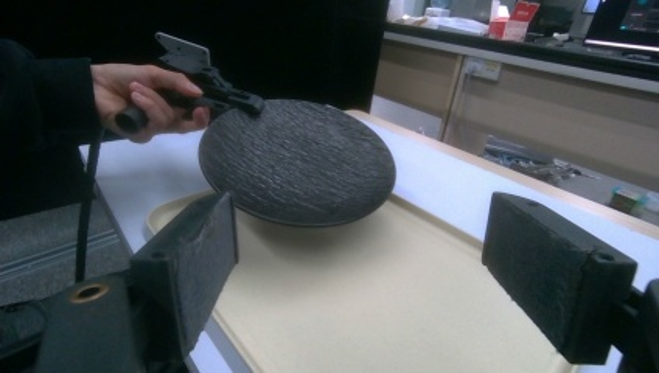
farther from camera: pixel [162, 22] than pixel [271, 171]? Return JSON.
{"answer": true}
What's the front-to-back distance from pixel [257, 19] to pixel [392, 53], relative to the camera, in metres? Return JSON.
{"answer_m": 0.769}
Where along the depth axis is pixel [372, 210], counting from the camera, in metres? Return JSON.
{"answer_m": 0.338}
Between pixel [397, 341] and pixel [345, 100], which is at greater depth? Return JSON.
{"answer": "pixel [345, 100]"}
